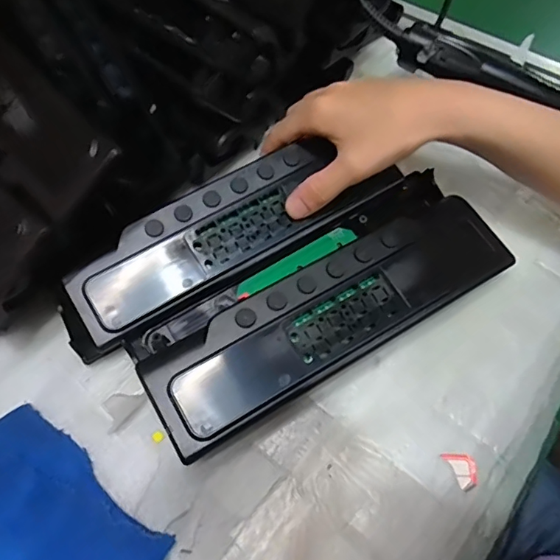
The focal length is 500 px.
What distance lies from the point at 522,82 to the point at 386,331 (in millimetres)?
237

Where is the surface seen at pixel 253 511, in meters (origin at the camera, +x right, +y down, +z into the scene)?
(-0.015, 0.131, 0.284)

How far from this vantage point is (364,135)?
0.317 metres

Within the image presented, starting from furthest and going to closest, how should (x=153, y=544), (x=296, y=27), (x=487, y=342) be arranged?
(x=296, y=27) → (x=487, y=342) → (x=153, y=544)

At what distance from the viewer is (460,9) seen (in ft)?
4.341

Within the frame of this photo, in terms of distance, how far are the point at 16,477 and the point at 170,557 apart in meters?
0.100

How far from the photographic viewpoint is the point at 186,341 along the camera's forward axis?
0.974 ft

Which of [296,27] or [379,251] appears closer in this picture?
[379,251]

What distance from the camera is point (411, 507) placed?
0.925 feet

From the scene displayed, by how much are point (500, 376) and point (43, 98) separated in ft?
1.086

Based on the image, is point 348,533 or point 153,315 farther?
point 153,315

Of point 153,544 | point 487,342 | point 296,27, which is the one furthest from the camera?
point 296,27

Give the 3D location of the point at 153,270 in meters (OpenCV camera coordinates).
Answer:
(-0.082, -0.006, 0.328)

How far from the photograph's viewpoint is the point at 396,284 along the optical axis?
1.041 feet

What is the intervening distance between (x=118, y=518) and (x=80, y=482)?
0.032 m

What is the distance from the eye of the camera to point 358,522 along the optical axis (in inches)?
10.93

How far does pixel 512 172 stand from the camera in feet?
1.087

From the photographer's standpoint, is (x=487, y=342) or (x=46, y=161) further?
(x=487, y=342)

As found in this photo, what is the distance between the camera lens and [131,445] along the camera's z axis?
11.87 inches

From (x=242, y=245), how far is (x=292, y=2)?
194 mm

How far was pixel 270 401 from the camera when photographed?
11.16 inches

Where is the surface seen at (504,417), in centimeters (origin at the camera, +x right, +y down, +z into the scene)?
(13.8, 8.4, 30.8)

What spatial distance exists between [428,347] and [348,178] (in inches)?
4.77
